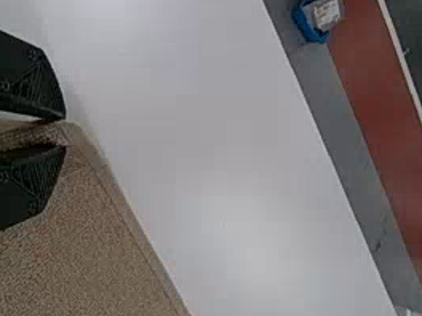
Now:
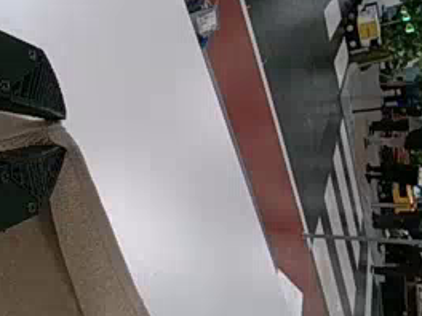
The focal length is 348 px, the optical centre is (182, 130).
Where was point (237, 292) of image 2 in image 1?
out of view
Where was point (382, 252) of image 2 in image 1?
out of view
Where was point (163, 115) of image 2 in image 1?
[220, 180]
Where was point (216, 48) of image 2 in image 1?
[340, 41]
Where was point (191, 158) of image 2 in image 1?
[272, 241]
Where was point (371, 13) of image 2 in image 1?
out of view
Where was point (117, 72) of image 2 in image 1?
[129, 123]
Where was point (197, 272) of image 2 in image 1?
out of view
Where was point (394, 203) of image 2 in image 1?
out of view
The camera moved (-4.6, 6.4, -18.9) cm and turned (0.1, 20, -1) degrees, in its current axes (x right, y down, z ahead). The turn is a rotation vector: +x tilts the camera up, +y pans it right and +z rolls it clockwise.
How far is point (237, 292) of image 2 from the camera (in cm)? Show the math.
In image 1: out of view, so can't triangulate
Depth ≈ 60.3 cm
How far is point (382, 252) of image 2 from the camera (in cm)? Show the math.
In image 1: out of view, so can't triangulate
Depth ≈ 761.6 cm
